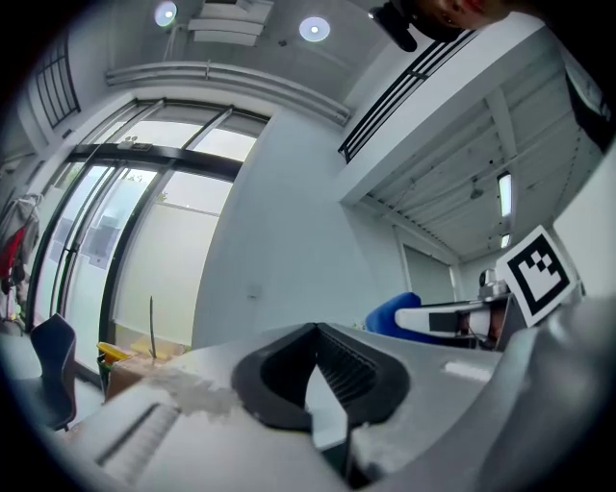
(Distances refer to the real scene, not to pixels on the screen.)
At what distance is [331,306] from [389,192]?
1617mm

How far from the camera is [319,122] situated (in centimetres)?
231.4

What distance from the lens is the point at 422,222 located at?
7.172 ft

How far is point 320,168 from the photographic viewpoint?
68.24 inches

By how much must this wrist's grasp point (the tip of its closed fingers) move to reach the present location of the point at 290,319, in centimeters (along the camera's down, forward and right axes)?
(45.1, 86.9, -16.9)

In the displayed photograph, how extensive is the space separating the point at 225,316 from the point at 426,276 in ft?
10.41

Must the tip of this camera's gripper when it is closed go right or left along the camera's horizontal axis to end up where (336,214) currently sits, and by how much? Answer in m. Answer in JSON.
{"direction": "right", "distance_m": 0.249}

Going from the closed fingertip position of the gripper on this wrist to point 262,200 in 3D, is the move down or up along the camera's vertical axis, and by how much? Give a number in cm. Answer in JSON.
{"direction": "up", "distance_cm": 48.9}

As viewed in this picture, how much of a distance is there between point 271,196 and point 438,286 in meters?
3.57

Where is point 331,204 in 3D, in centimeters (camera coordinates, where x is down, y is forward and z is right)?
(-50.6, 156.6, 21.0)

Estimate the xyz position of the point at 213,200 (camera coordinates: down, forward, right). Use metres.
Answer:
(-0.519, 1.313, -1.045)

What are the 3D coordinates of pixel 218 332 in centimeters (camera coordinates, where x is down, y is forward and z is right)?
(52.1, 74.8, -59.5)

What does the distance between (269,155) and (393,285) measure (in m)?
2.09

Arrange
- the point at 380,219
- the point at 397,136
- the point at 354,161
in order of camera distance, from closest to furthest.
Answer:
the point at 397,136 < the point at 354,161 < the point at 380,219

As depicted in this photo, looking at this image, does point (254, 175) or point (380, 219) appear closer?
point (254, 175)

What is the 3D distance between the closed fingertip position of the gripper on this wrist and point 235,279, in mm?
976

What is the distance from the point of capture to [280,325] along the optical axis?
936mm

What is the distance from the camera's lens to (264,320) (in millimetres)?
903

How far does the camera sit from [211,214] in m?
1.25

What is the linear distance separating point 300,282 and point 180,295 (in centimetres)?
100.2

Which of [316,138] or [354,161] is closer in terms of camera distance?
[354,161]

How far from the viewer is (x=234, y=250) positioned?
3.190ft

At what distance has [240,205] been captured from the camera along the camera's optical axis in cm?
110.4

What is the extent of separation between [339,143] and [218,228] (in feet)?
8.19

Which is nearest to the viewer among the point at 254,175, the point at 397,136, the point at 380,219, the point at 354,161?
the point at 397,136

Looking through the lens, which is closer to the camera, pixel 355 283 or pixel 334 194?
pixel 355 283

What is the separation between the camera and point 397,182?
1558 mm
